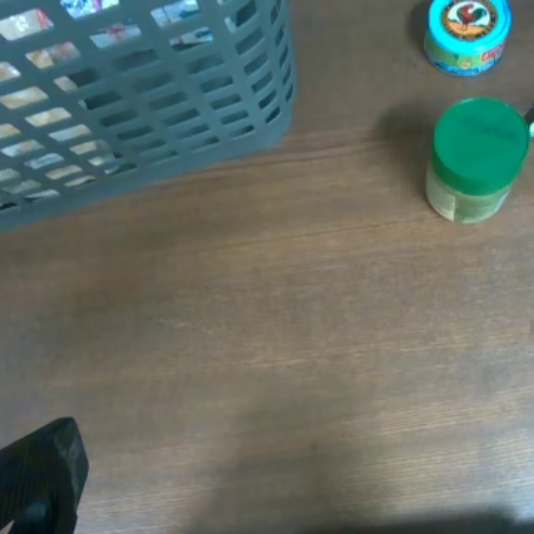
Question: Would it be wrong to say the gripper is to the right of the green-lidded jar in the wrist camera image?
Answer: yes

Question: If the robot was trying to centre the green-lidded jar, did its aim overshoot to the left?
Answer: yes

